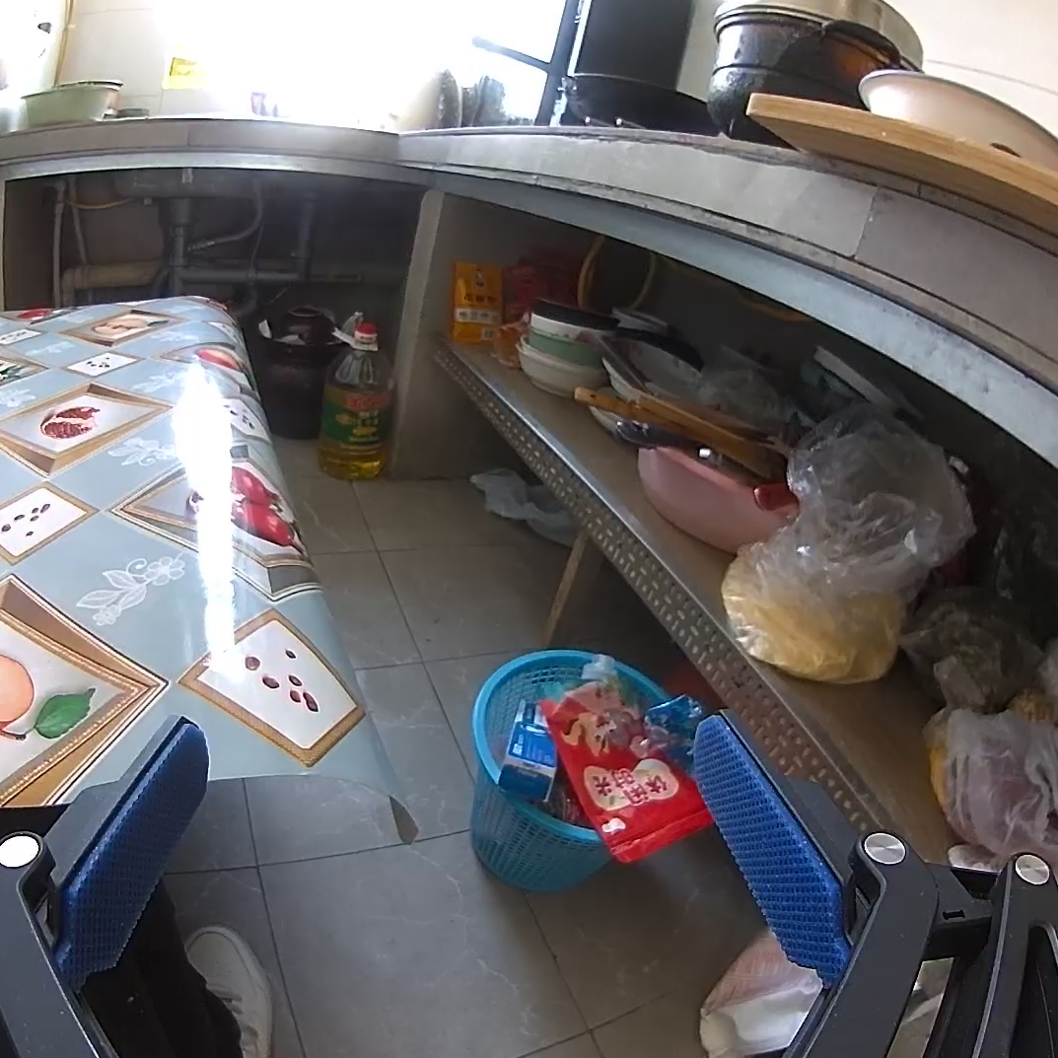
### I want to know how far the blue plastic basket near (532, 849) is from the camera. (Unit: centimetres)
around 56.2 centimeters

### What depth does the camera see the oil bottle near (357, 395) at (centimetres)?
around 124.7 centimeters

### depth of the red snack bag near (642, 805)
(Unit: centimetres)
around 52.2 centimeters

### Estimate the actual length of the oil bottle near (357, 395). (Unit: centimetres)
around 34.9 centimeters

